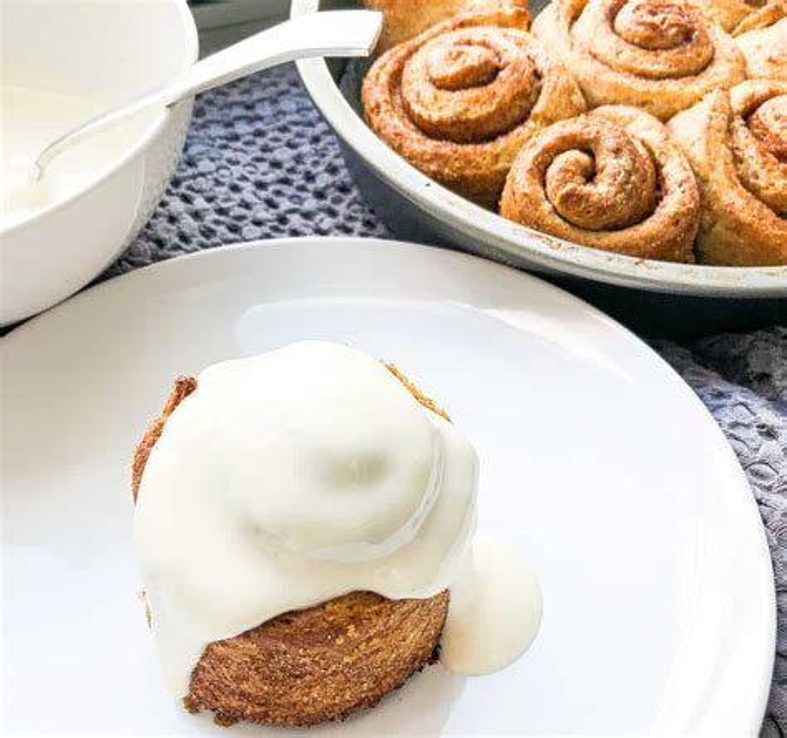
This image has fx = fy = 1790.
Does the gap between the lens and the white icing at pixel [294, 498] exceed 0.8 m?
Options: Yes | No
No

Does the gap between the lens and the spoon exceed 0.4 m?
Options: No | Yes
Yes

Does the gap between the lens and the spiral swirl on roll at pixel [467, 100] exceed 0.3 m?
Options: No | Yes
Yes

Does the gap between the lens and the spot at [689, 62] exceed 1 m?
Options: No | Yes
No

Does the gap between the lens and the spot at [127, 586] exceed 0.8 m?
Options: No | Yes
No

